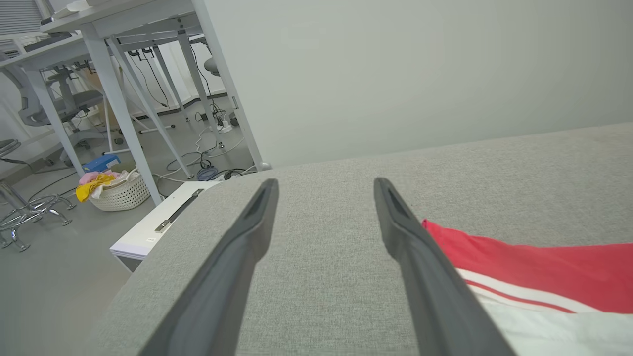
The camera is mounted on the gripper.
### What's the spatial distance between the white laundry basket at column 121, row 193 and the spot at pixel column 358, row 337? A rough figure will do. Reply in plain English.
The straight-line distance between the white laundry basket at column 121, row 193 and the spot at pixel column 358, row 337 is 135 cm.

### What's the distance from my viewpoint to the white laundry basket at column 121, row 193? A rough figure will do. Reply in plain English.
The estimated depth of the white laundry basket at column 121, row 193 from the camera is 113 cm.

### how far past the spot at pixel column 358, row 337 is the spot at pixel column 338, row 292, depth-wise
A rough figure will do. Reply in plain English.
The distance from the camera to the spot at pixel column 338, row 292 minus the distance to the spot at pixel column 358, row 337 comes out to 3 cm.

### camera to the spot at pixel column 176, row 124 distance pls
A rough figure will do. Reply in plain English.
The spot at pixel column 176, row 124 lies at roughly 242 cm from the camera.

### depth of the spot at pixel column 107, row 318
A rough figure will do. Reply in plain English.
From the lens, the spot at pixel column 107, row 318 is about 28 cm away.

### If you measured from the camera, how much farther would the spot at pixel column 92, row 151 be than the spot at pixel column 552, row 163? A rough figure will do. Reply in plain English.
Along the optical axis, the spot at pixel column 92, row 151 is offset behind the spot at pixel column 552, row 163 by 185 cm.

### How far does the spot at pixel column 107, row 318 sit from the spot at pixel column 552, row 163? A rough figure will do. Reply in plain English.
Measured point to point, the spot at pixel column 552, row 163 and the spot at pixel column 107, row 318 are 60 cm apart.

